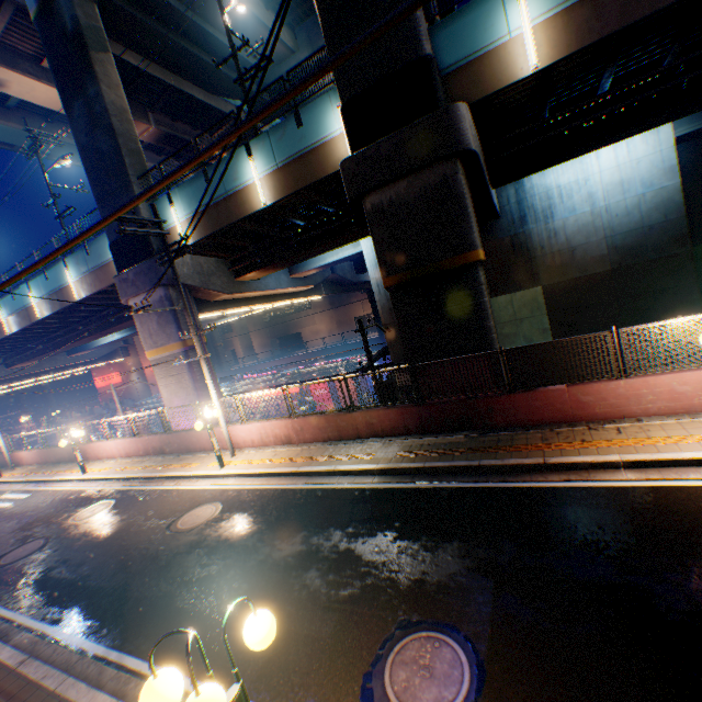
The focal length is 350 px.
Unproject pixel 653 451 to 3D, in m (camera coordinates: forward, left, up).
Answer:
(7.07, -6.08, -2.02)

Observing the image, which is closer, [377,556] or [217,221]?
[377,556]

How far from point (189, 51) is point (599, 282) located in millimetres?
28278

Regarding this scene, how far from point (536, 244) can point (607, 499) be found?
15.2m

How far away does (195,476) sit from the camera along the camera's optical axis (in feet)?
43.2

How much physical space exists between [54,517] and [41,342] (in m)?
25.3

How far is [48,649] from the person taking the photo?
6430 millimetres

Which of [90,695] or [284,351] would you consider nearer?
[90,695]

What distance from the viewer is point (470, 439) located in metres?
9.82

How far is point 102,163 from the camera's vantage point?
55.6ft

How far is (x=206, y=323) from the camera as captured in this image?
149 ft

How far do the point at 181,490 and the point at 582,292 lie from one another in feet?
66.0

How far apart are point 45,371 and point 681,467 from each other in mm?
51525

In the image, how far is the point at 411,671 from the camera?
4.37m

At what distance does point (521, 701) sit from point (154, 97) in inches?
1496

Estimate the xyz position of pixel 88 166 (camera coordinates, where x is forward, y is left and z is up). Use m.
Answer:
(17.41, 13.03, 9.17)

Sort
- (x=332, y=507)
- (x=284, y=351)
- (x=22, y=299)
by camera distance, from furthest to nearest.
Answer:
1. (x=284, y=351)
2. (x=22, y=299)
3. (x=332, y=507)

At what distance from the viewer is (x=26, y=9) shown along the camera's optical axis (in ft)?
62.1

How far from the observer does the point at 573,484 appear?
23.2 feet

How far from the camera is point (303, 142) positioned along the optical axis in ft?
42.8

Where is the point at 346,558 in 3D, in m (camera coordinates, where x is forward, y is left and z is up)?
(6.70, 0.09, -3.97)

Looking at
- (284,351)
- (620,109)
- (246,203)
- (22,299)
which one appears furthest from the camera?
(284,351)
